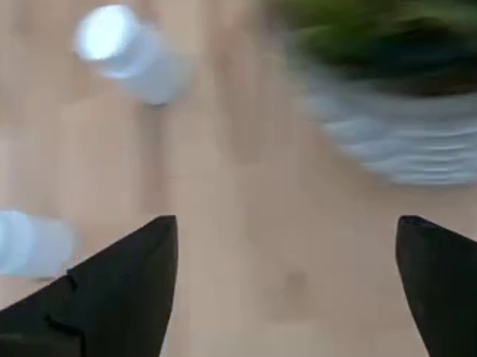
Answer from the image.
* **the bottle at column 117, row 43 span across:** 1.6 inches
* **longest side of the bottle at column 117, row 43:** 3.0 inches
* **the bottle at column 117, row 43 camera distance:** 10.8 inches
